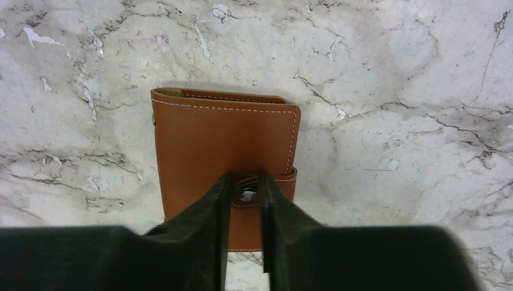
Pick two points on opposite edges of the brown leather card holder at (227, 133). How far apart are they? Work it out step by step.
Real span ≈ 8.1 cm
Opposite edges: (158, 166), (295, 175)
Apparent span = √((295 - 158)² + (175 - 166)²) = 137 px
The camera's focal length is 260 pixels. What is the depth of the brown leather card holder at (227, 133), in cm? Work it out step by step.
Depth = focal length × real span / apparent span = 260 × 8.1 / 137 = 15.4 cm
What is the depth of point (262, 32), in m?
0.130
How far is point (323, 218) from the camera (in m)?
0.181
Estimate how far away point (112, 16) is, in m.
0.130
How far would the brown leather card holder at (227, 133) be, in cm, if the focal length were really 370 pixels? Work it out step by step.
Depth = focal length × real span / apparent span = 370 × 8.1 / 137 = 21.9 cm
